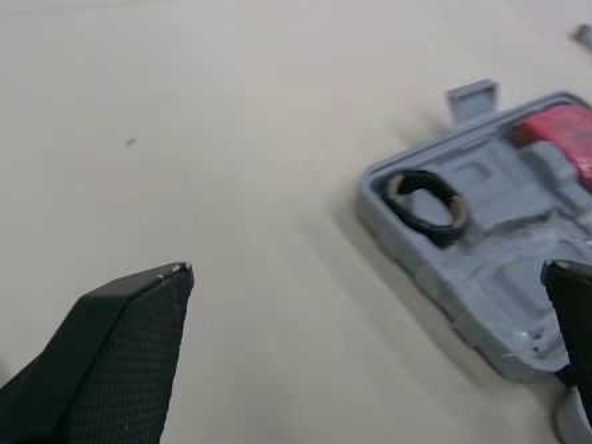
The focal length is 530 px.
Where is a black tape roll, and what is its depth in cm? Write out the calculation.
Position in the image: (403, 182)
Opposite edges: (393, 174), (460, 235)
Size in the image = sqrt((460 - 393)^2 + (235 - 174)^2) = 91 px
Real size ≈ 4.3 cm
Depth = focal length * real size / size in the image = 530 * 4.3 / 91 = 25.0 cm
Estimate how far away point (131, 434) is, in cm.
7.3
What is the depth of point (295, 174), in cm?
26.0
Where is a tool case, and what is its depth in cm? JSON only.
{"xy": [534, 214], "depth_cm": 26.6}
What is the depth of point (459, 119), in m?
0.289
